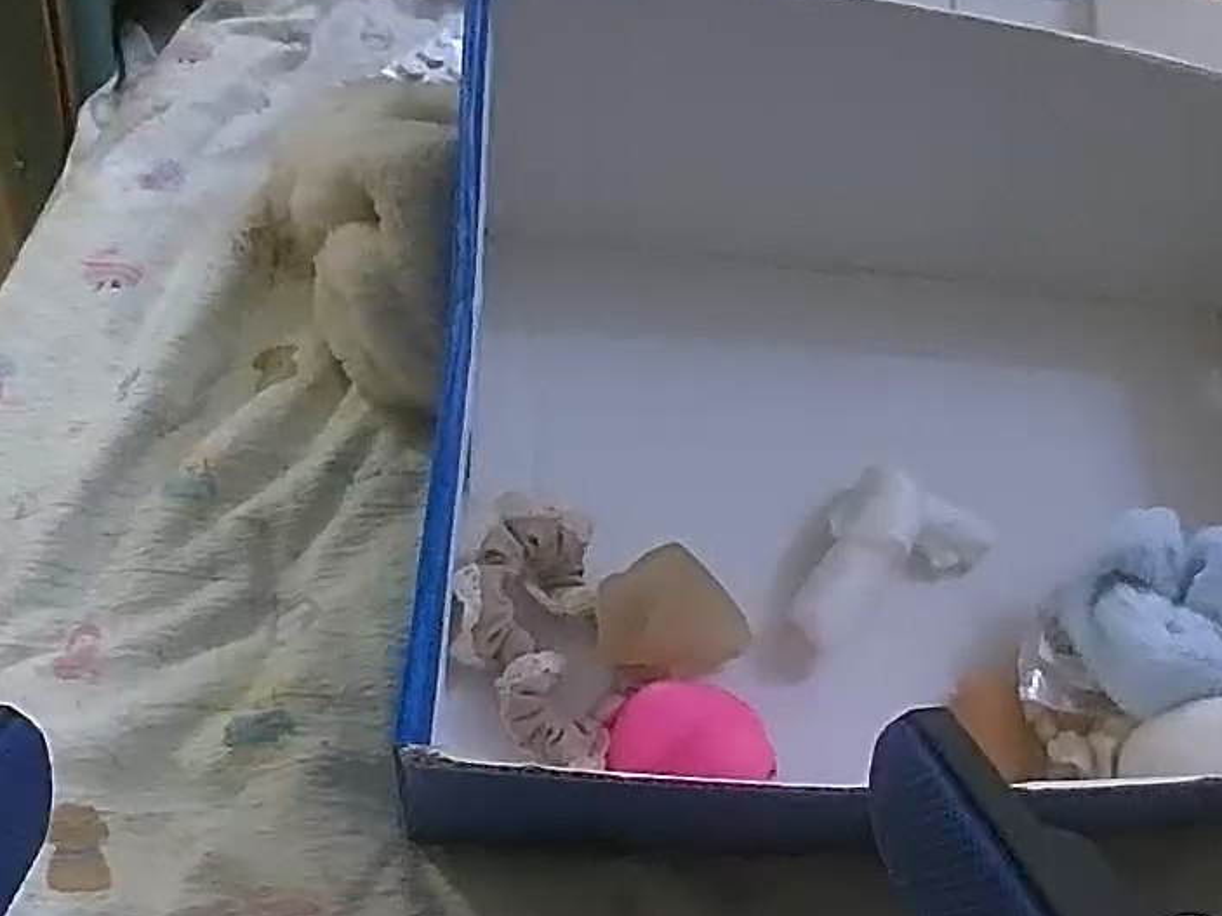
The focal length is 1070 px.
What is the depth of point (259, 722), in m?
0.297
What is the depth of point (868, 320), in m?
0.379
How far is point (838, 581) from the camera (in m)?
0.325
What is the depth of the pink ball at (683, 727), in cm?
29.7
